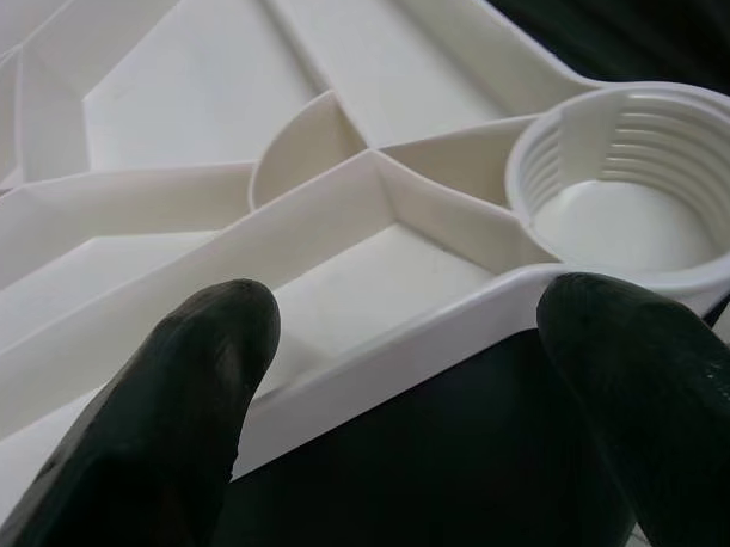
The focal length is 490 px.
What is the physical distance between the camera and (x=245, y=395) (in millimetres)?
80

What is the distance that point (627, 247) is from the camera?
0.387ft

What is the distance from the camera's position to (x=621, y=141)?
0.405 feet

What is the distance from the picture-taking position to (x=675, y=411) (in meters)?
0.061

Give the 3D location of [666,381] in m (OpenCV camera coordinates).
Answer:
(0.039, 0.014, 0.064)

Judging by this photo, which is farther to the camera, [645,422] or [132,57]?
[132,57]

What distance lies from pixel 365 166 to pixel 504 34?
64mm

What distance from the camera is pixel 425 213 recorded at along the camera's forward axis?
0.441 feet

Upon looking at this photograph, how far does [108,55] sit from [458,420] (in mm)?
222

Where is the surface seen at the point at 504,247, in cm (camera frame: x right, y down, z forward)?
(3.3, -0.6, 11.6)

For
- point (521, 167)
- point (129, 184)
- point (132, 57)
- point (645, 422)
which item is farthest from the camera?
point (132, 57)

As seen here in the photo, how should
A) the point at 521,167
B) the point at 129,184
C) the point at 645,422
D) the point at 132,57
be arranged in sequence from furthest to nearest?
the point at 132,57 > the point at 129,184 > the point at 521,167 > the point at 645,422

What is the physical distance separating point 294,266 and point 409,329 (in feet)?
0.169

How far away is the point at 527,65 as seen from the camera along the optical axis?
144mm

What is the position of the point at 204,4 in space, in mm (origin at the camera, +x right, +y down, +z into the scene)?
(-73, -123, 226)

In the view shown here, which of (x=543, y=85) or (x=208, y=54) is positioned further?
(x=208, y=54)

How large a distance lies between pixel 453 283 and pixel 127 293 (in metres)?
0.085

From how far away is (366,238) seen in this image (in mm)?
148

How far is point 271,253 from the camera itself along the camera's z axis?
0.137m

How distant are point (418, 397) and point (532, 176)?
6.2 centimetres

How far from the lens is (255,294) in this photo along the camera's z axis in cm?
9.3
